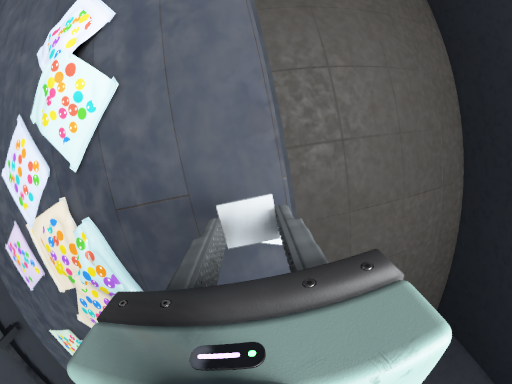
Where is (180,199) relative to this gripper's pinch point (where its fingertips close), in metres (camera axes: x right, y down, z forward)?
(-0.092, -0.019, 0.081)

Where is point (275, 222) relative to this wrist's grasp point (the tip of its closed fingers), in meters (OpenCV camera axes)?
(0.022, -0.002, -0.002)

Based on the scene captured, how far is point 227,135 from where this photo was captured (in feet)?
0.817

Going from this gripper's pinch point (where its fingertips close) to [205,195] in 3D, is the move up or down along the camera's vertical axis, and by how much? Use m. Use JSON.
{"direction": "up", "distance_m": 0.024}

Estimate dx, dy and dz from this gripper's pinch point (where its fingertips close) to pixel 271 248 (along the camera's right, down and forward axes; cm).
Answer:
(2.6, 4.8, 9.9)

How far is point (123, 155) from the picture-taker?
249 mm

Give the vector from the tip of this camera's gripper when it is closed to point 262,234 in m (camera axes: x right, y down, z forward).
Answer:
(0.011, 0.009, 0.000)

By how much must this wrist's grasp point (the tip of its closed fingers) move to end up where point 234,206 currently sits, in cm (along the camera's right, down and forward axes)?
(-1.2, -1.6, -0.6)

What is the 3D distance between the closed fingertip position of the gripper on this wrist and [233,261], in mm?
125

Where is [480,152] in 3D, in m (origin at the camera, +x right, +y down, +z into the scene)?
(1.571, -0.276, 0.888)

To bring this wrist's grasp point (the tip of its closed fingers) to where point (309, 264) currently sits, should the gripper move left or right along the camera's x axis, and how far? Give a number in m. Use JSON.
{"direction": "right", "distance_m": 0.029}

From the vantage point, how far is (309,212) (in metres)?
1.116

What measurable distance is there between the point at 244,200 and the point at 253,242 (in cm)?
3.9

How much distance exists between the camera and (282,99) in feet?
3.239

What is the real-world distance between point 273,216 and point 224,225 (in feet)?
0.139

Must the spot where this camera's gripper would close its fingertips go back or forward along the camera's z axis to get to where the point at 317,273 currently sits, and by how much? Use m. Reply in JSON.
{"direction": "back", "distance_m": 0.117}

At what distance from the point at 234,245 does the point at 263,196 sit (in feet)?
0.168

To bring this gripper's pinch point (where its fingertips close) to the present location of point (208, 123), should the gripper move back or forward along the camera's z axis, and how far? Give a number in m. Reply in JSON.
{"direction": "forward", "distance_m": 0.062}

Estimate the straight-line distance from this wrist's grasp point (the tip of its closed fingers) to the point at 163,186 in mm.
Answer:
142

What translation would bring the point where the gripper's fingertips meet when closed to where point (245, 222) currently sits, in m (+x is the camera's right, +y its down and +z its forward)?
(-0.004, -0.002, -0.003)
